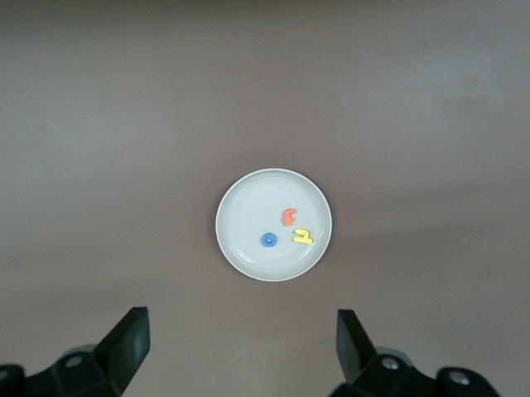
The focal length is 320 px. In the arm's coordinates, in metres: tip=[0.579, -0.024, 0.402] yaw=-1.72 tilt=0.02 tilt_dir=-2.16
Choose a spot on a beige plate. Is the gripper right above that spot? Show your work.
Beige plate: at (248, 208)
Where the gripper would land: (255, 205)
Gap right in the picture ≈ -0.012 m
Gap up in the picture ≈ -0.003 m
Picture right, in the arm's axes = (cos(yaw), sin(yaw)) = (cos(-1.72), sin(-1.72)) = (-0.149, -0.989)
Picture up, in the arm's axes = (-sin(yaw), cos(yaw)) = (0.989, -0.149)
Move = gap right * picture right + gap up * picture up = -0.012 * (-0.149, -0.989) + (-0.003) * (0.989, -0.149) = (-0.001, 0.012) m
Target = tip + move = (0.579, -0.024) + (-0.001, 0.012) = (0.578, -0.012) m
Length of the move = sqrt((-0.001)^2 + 0.012^2) = 0.012 m
Lined up (within 0.02 m)? 0.012 < 0.02, so yes
